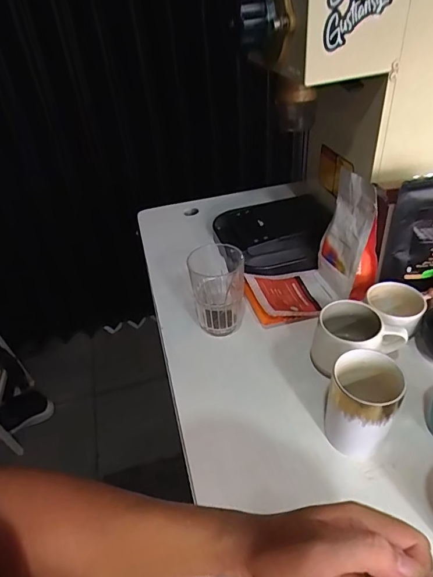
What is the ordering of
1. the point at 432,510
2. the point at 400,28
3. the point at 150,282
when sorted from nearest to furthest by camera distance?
the point at 432,510 → the point at 400,28 → the point at 150,282

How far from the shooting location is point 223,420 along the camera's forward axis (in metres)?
0.533

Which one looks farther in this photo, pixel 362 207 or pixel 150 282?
pixel 150 282

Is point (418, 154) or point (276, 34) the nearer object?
point (276, 34)

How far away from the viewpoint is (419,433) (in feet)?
1.557

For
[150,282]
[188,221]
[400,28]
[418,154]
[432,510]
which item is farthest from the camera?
[188,221]

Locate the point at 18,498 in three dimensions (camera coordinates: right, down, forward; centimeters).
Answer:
(-14.5, 15.4, 30.2)

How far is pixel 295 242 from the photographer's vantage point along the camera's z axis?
2.423 feet

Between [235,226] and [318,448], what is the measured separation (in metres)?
0.465

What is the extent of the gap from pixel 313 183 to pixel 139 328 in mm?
1359

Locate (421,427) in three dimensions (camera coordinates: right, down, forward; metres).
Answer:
(0.238, 0.162, 0.482)

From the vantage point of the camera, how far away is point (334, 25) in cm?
49.5

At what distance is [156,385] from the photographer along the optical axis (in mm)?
1714

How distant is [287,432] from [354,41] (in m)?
0.491

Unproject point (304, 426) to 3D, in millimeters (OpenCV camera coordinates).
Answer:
(104, 164, 490)

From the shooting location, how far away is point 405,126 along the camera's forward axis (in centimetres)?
60.5

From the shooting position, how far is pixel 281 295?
26.21 inches

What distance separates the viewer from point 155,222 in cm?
92.0

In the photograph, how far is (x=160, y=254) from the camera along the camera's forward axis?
0.822 m

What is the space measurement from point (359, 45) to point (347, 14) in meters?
0.041

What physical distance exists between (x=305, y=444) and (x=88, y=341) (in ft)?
5.819

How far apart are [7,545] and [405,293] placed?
0.552 metres

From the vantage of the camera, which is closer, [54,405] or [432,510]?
[432,510]
